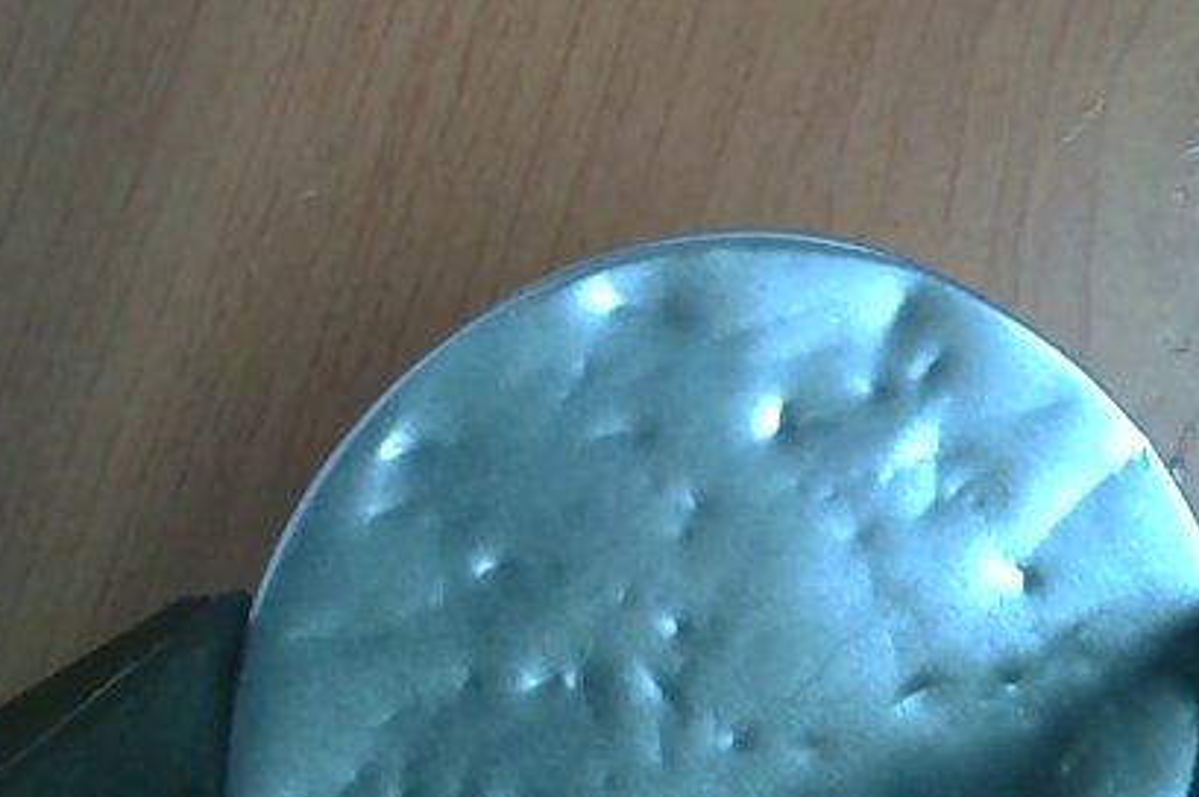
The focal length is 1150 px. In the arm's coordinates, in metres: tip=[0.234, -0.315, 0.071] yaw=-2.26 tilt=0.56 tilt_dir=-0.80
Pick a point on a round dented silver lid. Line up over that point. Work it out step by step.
Round dented silver lid: at (725, 578)
Going straight down, the gripper lands at: (751, 673)
Error right in the picture ≈ -0.003 m
Error up in the picture ≈ 0.008 m
Picture right, in the arm's axes = (cos(yaw), sin(yaw)) = (cos(-2.26), sin(-2.26)) = (-0.636, -0.772)
Picture up, in the arm's axes = (-sin(yaw), cos(yaw)) = (0.772, -0.636)
Move = error right × picture right + error up × picture up = -0.003 × (-0.636, -0.772) + 0.008 × (0.772, -0.636) = (0.008, -0.003) m
New position = tip + move = (0.234, -0.315) + (0.008, -0.003) = (0.242, -0.318) m
Distance to move = √(0.008² + (-0.003)²) = 0.009 m
Lined up to begin with (within 0.02 m)? 0.009 < 0.02, so yes
